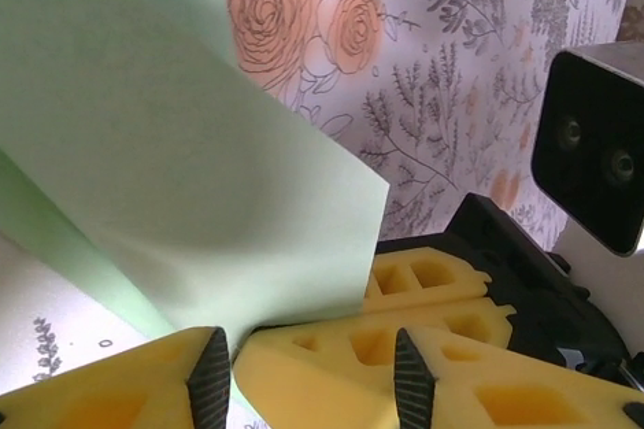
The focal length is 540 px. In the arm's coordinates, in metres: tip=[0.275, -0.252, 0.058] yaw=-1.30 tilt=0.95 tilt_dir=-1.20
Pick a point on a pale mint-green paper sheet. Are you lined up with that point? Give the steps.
Pale mint-green paper sheet: pixel (234, 215)
Where the gripper would land, going straight down: (204, 298)
Offset right in the picture ≈ 0.004 m
Offset up in the picture ≈ 0.019 m
Picture right, in the arm's axes = (cos(yaw), sin(yaw)) = (cos(-1.30), sin(-1.30)) = (0.267, -0.964)
Picture up, in the arm's axes = (-sin(yaw), cos(yaw)) = (0.964, 0.267)
Move = offset right * picture right + offset up * picture up = 0.004 * (0.267, -0.964) + 0.019 * (0.964, 0.267) = (0.019, 0.001) m
Goal = tip + move = (0.275, -0.252) + (0.019, 0.001) = (0.294, -0.251) m
Length of the move = sqrt(0.019^2 + 0.001^2) = 0.019 m
Lined up (within 0.02 m)? 0.019 < 0.02, so yes
